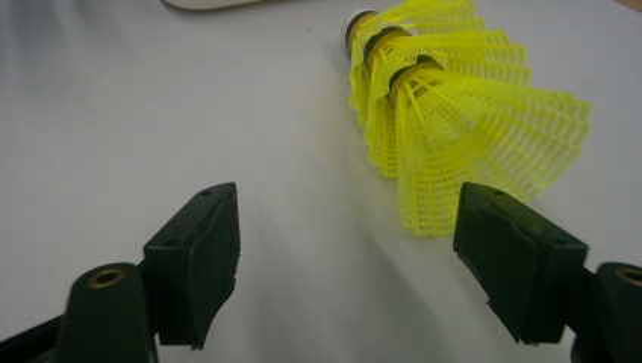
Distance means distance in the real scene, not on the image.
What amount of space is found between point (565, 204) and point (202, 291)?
15.6cm

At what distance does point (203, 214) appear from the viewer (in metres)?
0.076

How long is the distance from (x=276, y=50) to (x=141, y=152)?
0.099m

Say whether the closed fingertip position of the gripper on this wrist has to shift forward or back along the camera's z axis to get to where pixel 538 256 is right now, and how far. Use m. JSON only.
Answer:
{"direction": "back", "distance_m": 0.045}

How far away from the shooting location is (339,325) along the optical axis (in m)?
0.109

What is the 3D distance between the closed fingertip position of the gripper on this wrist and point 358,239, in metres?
0.022

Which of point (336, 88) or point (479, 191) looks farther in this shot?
point (336, 88)

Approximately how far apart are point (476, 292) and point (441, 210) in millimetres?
34

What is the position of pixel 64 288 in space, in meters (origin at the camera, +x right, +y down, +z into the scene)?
(-0.085, 0.035, 0.109)

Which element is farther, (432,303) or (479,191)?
(432,303)

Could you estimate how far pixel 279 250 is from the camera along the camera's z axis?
0.405 feet

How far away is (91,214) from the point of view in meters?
0.126

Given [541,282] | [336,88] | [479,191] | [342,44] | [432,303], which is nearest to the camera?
[541,282]

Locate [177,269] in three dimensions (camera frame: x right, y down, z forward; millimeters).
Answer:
(-27, 17, 63)

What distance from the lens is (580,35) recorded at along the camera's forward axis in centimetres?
23.9

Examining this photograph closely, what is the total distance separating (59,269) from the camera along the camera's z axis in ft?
0.369

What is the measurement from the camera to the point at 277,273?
4.66 inches

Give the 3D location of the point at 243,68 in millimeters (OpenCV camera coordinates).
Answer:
(-43, -64, 184)

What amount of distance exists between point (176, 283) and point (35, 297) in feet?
0.262

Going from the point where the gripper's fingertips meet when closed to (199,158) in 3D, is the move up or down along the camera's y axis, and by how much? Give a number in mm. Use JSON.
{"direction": "up", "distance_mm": 19}

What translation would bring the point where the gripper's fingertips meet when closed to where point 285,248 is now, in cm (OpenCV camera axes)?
(-2.2, 1.7, 1.2)

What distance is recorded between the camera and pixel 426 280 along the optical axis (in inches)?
4.76

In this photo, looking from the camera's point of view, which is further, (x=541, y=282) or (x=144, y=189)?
(x=144, y=189)

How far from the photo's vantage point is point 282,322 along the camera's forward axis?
109 mm

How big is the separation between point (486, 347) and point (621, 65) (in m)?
0.226

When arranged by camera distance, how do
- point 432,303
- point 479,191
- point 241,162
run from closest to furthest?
point 479,191, point 432,303, point 241,162

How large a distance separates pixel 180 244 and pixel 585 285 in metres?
0.081
